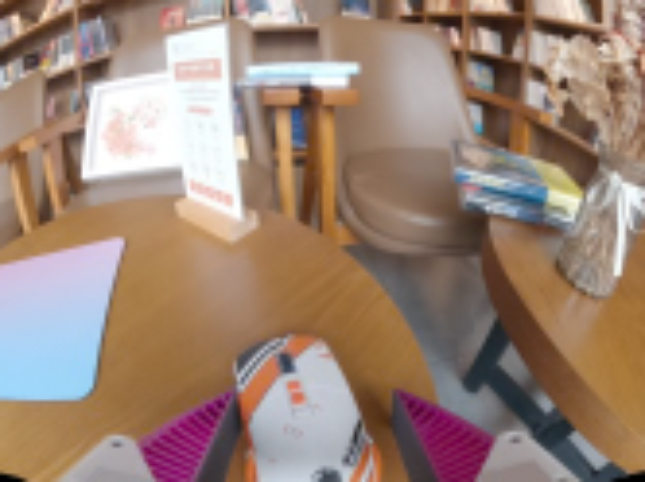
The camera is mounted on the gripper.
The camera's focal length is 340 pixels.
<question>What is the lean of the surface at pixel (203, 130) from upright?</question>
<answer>0 degrees</answer>
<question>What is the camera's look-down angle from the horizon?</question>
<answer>34 degrees</answer>
